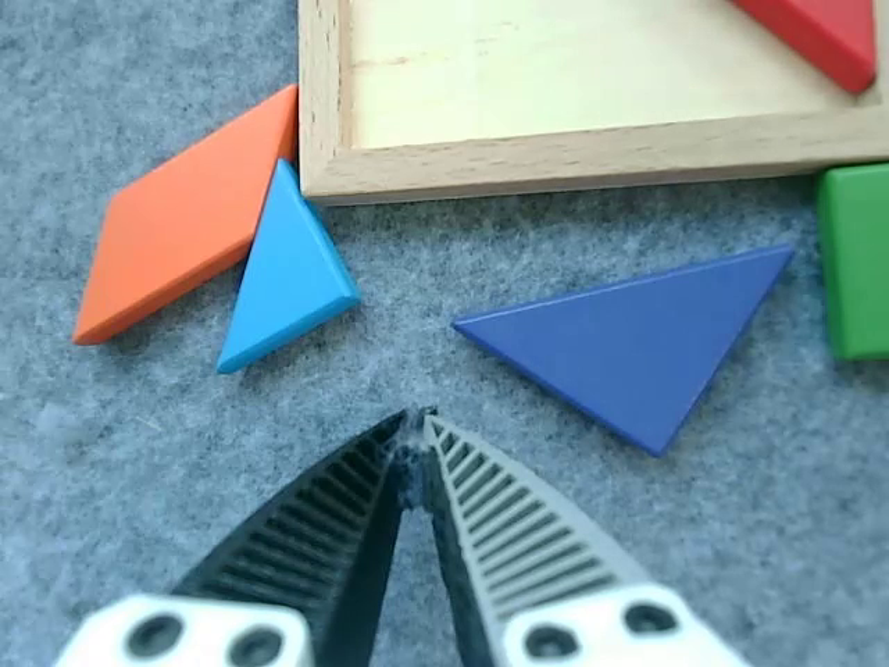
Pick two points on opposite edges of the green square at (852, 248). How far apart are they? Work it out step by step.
True size ~ 3.5 cm
Edges: (852, 167), (852, 360)
Apparent size = 360 - 167 = 193 px
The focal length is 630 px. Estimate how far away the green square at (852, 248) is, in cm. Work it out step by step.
Distance = focal length * true size / apparent size = 630 * 3.5 / 193 = 11.4 cm
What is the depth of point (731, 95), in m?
0.124
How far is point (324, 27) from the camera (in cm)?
13.4
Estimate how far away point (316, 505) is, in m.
0.098
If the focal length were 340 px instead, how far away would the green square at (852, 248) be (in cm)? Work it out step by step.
Distance = focal length * true size / apparent size = 340 * 3.5 / 193 = 6.2 cm
